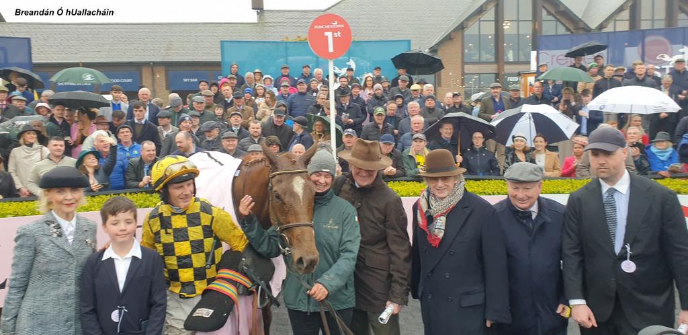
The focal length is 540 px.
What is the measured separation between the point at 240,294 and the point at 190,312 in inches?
14.8

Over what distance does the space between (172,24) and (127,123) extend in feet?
80.6

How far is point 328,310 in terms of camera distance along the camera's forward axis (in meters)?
3.90

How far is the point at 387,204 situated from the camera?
4.22m

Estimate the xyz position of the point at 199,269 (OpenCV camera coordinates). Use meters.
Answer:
(-1.00, 0.70, 3.76)

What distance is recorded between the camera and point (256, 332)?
14.7ft

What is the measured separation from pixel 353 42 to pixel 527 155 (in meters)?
11.4

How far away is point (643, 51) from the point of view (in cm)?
1745

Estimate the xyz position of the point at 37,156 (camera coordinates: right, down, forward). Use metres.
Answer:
(-4.14, -0.15, 7.35)

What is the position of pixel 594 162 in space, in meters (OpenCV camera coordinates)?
(1.77, -0.04, 3.84)

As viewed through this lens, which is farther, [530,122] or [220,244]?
[530,122]

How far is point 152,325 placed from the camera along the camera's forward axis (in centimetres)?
353

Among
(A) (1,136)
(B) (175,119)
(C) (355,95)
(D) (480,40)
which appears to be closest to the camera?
(A) (1,136)

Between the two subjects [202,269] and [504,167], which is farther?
[504,167]

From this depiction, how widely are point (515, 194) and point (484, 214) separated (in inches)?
10.5

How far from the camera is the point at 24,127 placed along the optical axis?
7391 mm

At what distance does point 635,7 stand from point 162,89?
87.1 ft

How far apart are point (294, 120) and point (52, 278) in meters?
5.89

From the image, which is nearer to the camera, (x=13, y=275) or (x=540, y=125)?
(x=13, y=275)

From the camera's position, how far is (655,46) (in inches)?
687

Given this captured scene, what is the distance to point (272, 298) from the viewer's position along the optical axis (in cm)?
421

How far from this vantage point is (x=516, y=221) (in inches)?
157

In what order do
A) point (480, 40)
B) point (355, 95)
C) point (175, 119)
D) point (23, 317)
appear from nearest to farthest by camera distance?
point (23, 317), point (175, 119), point (355, 95), point (480, 40)
